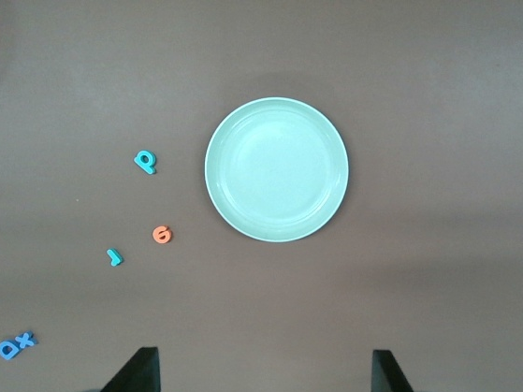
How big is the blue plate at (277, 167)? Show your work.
Actual size ≈ 19.9 cm
Edge pixels: (276, 97), (276, 241)
Apparent size = 241 - 97 = 144 px
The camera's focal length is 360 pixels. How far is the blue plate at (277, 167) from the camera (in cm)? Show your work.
Distance from the camera = focal length · actual size / apparent size = 360 · 19.9 / 144 = 49.7 cm
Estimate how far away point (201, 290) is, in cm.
56.8
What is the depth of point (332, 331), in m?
0.58
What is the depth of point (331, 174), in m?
0.51
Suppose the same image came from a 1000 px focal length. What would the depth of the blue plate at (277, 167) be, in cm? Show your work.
Distance from the camera = focal length · actual size / apparent size = 1000 · 19.9 / 144 = 138.2 cm
